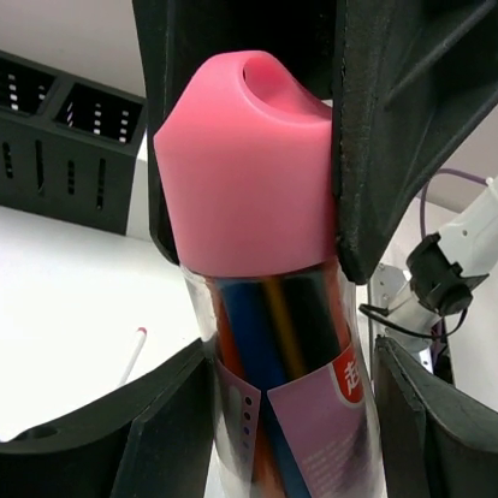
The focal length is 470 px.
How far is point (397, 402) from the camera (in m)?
0.106
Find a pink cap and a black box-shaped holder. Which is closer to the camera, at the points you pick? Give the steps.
Pink cap: pixel (245, 169), depth ~ 8.9 cm
Black box-shaped holder: pixel (35, 132), depth ~ 46.5 cm
Depths: 8.9 < 46.5
Closer to the camera: pink cap
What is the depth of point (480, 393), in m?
0.657
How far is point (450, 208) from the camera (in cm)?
90.2
